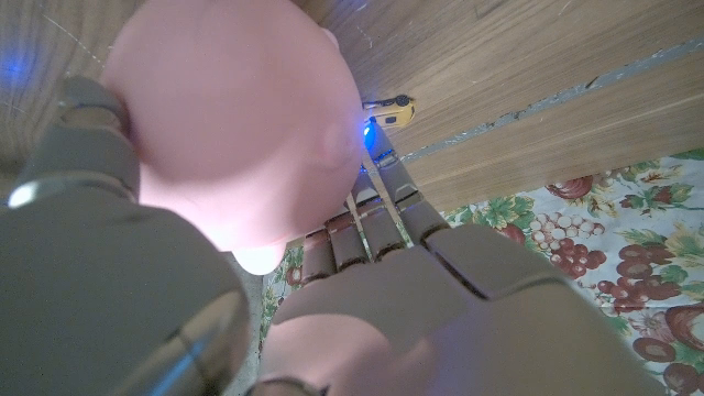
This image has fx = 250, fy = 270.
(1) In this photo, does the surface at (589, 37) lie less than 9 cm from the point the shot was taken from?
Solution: no
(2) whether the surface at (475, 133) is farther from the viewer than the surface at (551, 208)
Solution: no
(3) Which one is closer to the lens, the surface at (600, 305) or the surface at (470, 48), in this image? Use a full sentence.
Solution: Of the surface at (600, 305) and the surface at (470, 48), the camera is closer to the surface at (470, 48).
